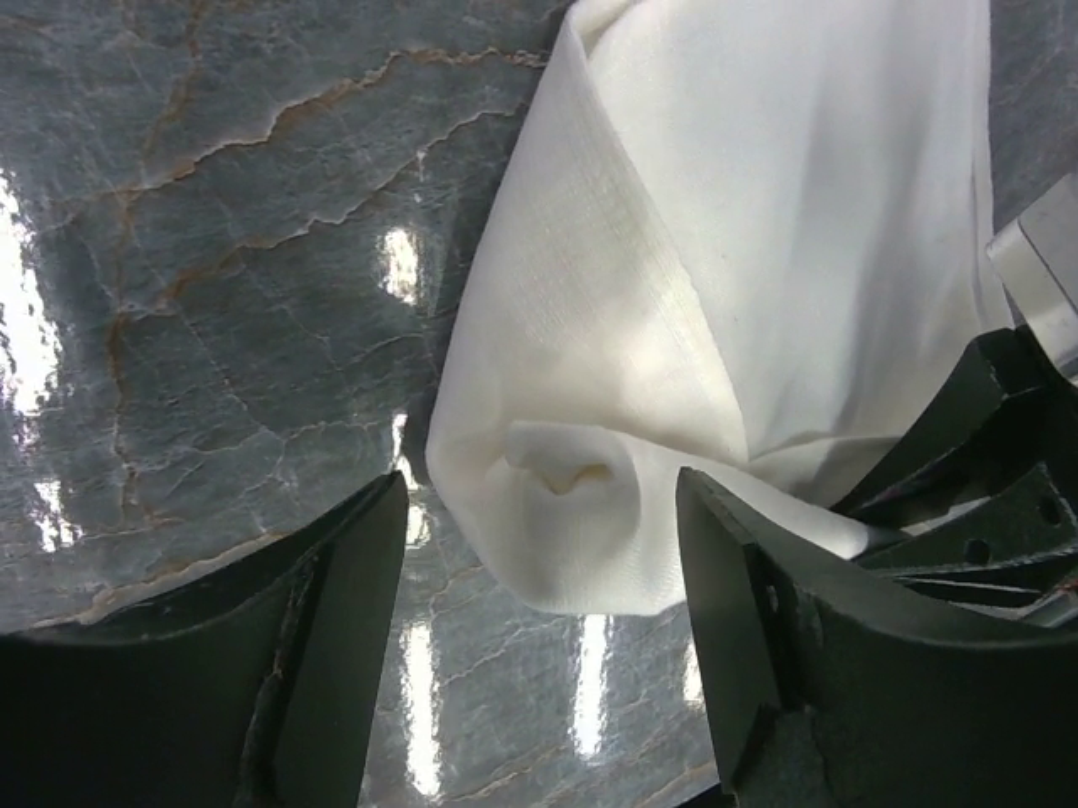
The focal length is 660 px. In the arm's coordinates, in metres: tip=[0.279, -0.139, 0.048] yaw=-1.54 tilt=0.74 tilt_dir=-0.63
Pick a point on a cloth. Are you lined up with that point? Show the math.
Cloth: at (731, 278)
Spot straight below the gripper: (483, 444)
Offset right in the image ≈ 0.091 m
Offset up in the image ≈ 0.037 m
Image right, in the arm's axes = (cos(yaw), sin(yaw)) = (cos(-1.54), sin(-1.54)) = (0.031, -1.000)
Image up, in the arm's axes = (-sin(yaw), cos(yaw)) = (1.000, 0.031)
Move = offset right × image right + offset up × image up = 0.091 × (0.031, -1.000) + 0.037 × (1.000, 0.031) = (0.040, -0.090) m
Target = tip + move = (0.279, -0.139) + (0.040, -0.090) = (0.319, -0.229) m
Distance to move = √(0.040² + (-0.090)²) = 0.098 m
Lined up (within 0.02 m)? 0.098 ≥ 0.02, so no
